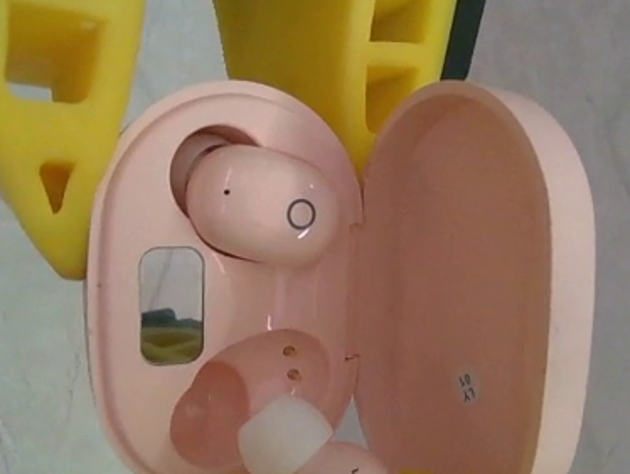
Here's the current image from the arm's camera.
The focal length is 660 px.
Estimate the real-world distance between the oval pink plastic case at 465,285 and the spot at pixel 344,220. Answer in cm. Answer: 2.1
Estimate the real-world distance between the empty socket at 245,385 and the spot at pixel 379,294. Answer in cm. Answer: 2.4
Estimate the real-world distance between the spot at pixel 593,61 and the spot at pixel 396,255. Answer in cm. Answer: 48.6
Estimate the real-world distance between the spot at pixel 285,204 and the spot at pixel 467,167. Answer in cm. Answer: 2.4
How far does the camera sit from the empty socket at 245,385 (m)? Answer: 0.094
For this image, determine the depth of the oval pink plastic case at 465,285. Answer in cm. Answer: 8.6
